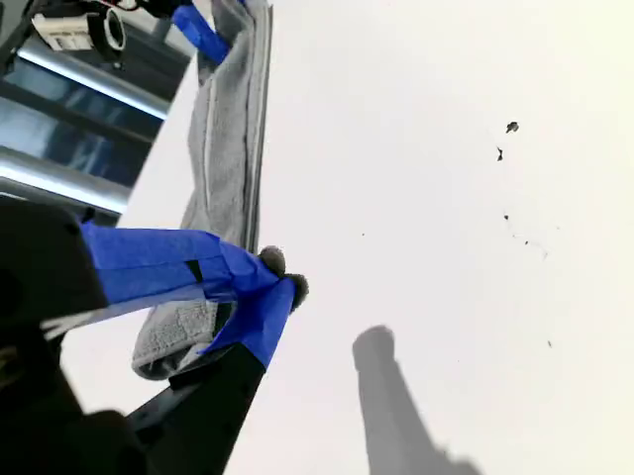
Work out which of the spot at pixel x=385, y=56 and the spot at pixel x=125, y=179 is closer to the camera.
That's the spot at pixel x=385, y=56.
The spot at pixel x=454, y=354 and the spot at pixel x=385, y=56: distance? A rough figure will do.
That's roughly 140 mm.
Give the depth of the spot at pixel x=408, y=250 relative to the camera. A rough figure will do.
The depth is 154 mm.
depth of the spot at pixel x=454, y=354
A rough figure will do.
127 mm, roughly.
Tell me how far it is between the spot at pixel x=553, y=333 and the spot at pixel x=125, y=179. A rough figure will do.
Straight line: 3163 mm.
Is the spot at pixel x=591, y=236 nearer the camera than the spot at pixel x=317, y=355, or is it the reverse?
Going with the spot at pixel x=591, y=236.
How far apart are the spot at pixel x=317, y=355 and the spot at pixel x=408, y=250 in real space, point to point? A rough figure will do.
It comes to 57 mm.
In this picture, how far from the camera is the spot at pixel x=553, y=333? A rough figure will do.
It's about 107 mm away.
